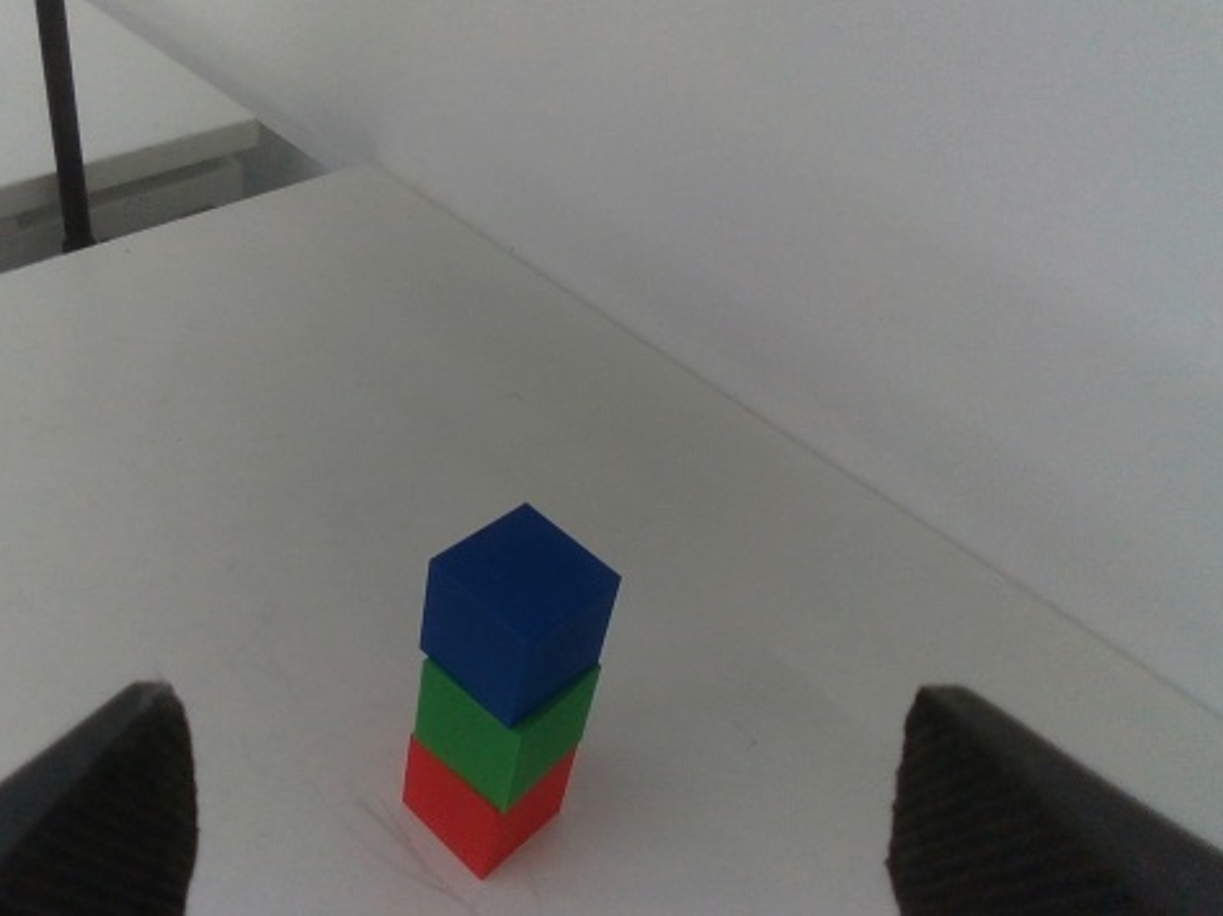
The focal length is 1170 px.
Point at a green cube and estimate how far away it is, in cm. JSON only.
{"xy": [499, 757], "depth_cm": 44.3}
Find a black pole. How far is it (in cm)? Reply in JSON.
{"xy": [52, 81], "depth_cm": 77.0}
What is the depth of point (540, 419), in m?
0.725
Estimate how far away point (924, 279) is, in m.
0.631
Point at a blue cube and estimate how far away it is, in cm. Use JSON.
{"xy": [522, 589], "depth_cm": 40.8}
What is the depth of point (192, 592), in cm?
58.9
